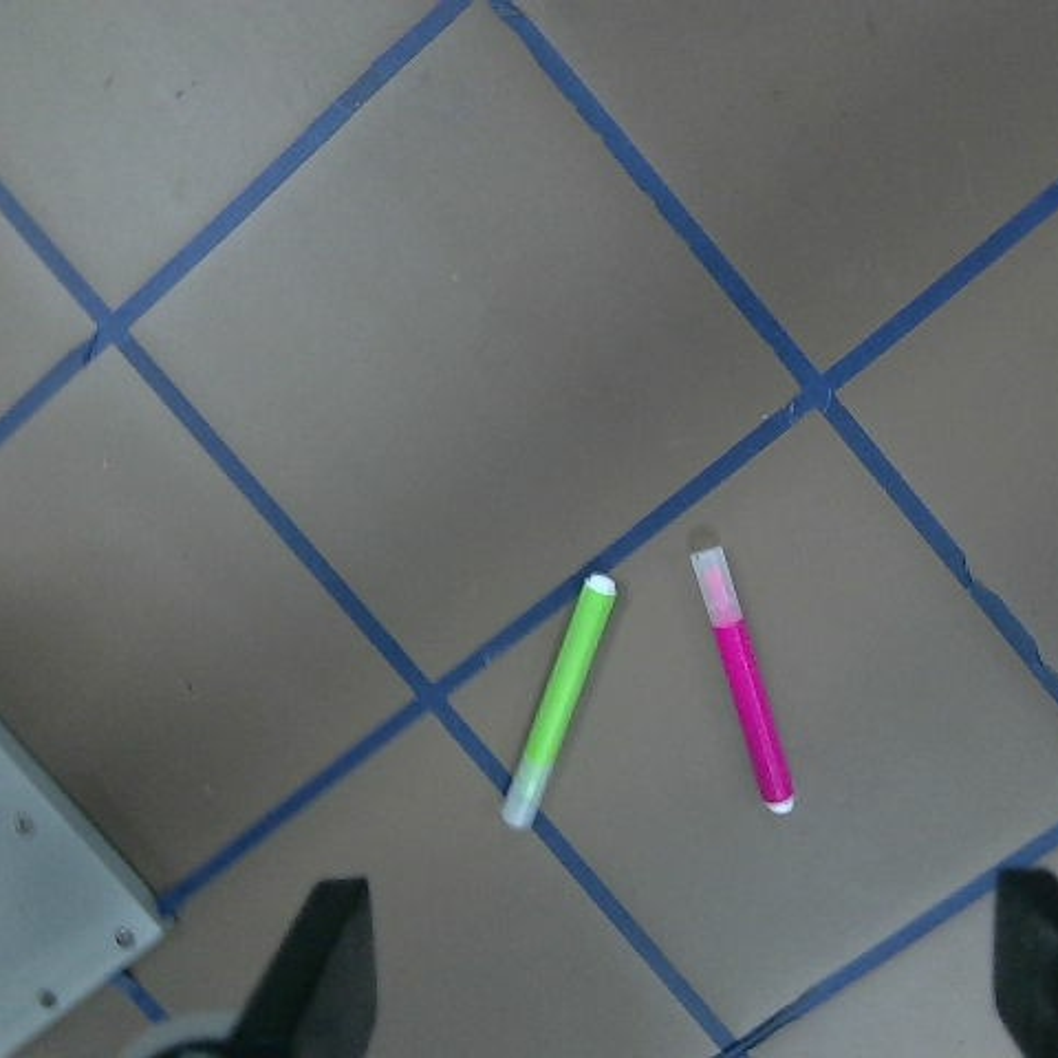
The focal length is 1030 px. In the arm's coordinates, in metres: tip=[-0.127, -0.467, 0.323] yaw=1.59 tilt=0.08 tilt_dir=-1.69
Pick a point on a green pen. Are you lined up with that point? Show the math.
Green pen: at (600, 594)
Spot straight below the gripper: (686, 580)
Offset right in the picture ≈ -0.041 m
Offset up in the picture ≈ -0.004 m
Picture right, in the arm's axes = (cos(yaw), sin(yaw)) = (cos(1.59), sin(1.59)) = (-0.019, 1.000)
Picture up, in the arm's axes = (-sin(yaw), cos(yaw)) = (-1.000, -0.019)
Move = offset right × picture right + offset up × picture up = -0.041 × (-0.019, 1.000) + (-0.004) × (-1.000, -0.019) = (0.005, -0.041) m
New position = tip + move = (-0.127, -0.467) + (0.005, -0.041) = (-0.122, -0.508) m
Distance to move = √(0.005² + (-0.041)²) = 0.041 m
Lined up (within 0.02 m)? 0.041 ≥ 0.02, so no
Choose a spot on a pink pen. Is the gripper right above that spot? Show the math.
Pink pen: at (713, 571)
Spot straight below the gripper: (686, 580)
Offset right in the picture ≈ 0.012 m
Offset up in the picture ≈ 0.005 m
Picture right, in the arm's axes = (cos(yaw), sin(yaw)) = (cos(1.59), sin(1.59)) = (-0.019, 1.000)
Picture up, in the arm's axes = (-sin(yaw), cos(yaw)) = (-1.000, -0.019)
Move = offset right × picture right + offset up × picture up = 0.012 × (-0.019, 1.000) + 0.005 × (-1.000, -0.019) = (-0.005, 0.012) m
New position = tip + move = (-0.127, -0.467) + (-0.005, 0.012) = (-0.132, -0.455) m
Distance to move = √((-0.005)² + 0.012²) = 0.013 m
Lined up (within 0.02 m)? 0.013 < 0.02, so yes
